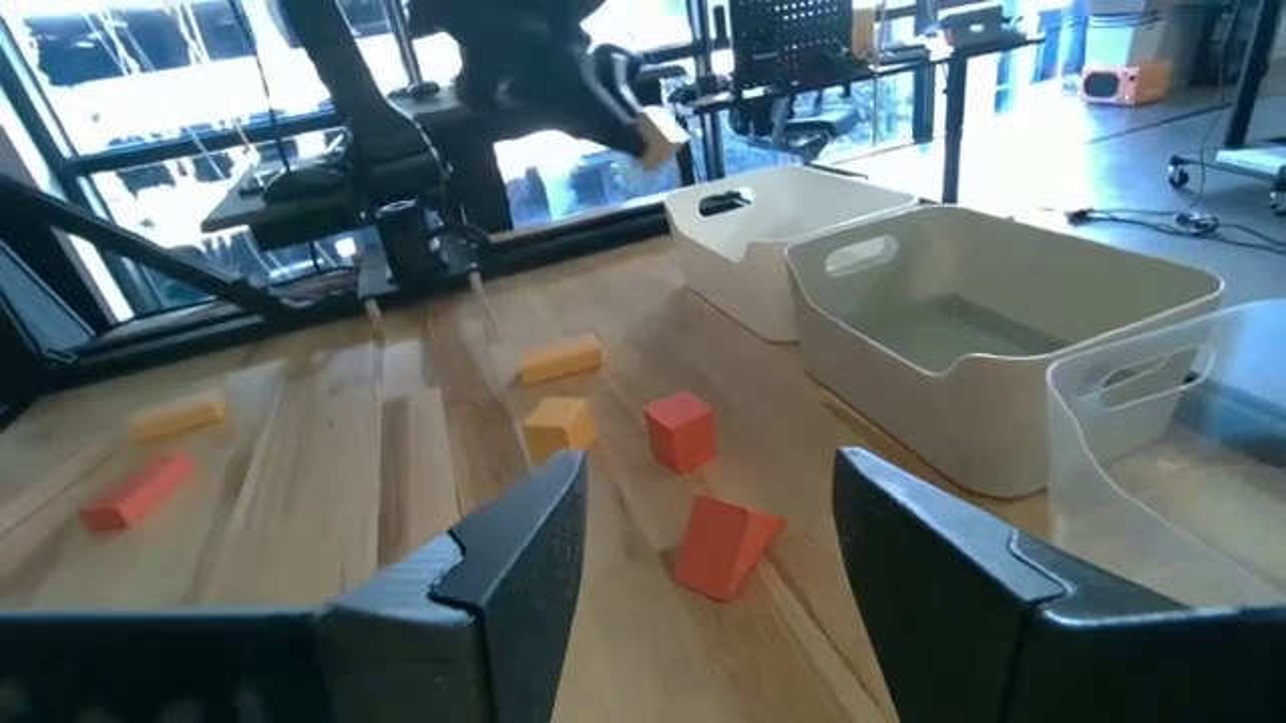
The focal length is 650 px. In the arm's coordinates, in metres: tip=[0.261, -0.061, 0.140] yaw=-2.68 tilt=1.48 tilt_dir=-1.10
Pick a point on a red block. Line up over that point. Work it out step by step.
Red block: at (726, 543)
Spot straight below the gripper: below the picture
Gap right in the picture ≈ -0.001 m
Gap up in the picture ≈ 0.133 m
Picture right, in the arm's axes = (cos(yaw), sin(yaw)) = (cos(-2.68), sin(-2.68)) = (-0.895, -0.445)
Picture up, in the arm's axes = (-sin(yaw), cos(yaw)) = (0.445, -0.895)
Move = gap right × picture right + gap up × picture up = -0.001 × (-0.895, -0.445) + 0.133 × (0.445, -0.895) = (0.060, -0.119) m
Target = tip + move = (0.261, -0.061) + (0.060, -0.119) = (0.321, -0.180) m
Distance to move = √(0.060² + (-0.119)²) = 0.133 m
Lined up to begin with (within 0.02 m)? 0.133 ≥ 0.02, so no
